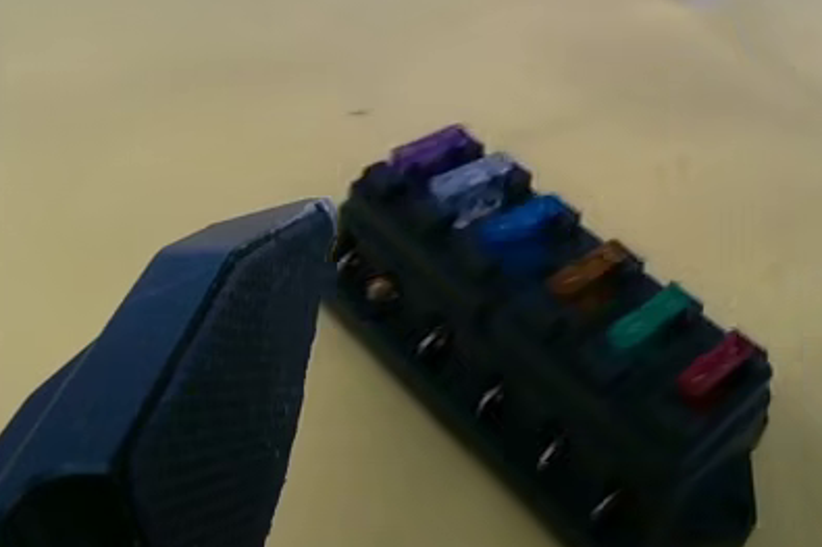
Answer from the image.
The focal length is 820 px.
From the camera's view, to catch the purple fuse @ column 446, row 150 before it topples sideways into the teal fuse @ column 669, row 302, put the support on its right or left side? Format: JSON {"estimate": "right"}
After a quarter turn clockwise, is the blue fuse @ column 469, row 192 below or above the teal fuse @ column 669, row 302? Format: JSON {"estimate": "above"}
